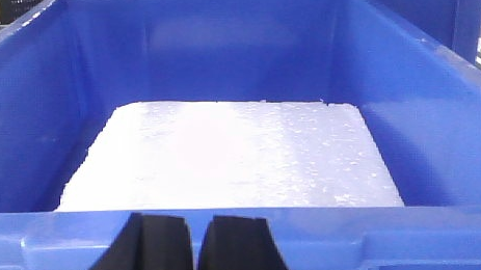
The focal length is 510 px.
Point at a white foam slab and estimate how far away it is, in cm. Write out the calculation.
Pixel: (230, 156)
Endpoints: (85, 156), (378, 152)
Apparent size = sqrt((378 - 85)^2 + (156 - 152)^2) = 293 px
True size: about 23.9 cm
Depth = focal length * true size / apparent size = 510 * 23.9 / 293 = 41.6 cm
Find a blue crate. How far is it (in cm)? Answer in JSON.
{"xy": [318, 237], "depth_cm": 17.6}
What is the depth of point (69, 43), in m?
0.61
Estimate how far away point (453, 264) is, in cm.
18.3
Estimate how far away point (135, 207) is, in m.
0.36
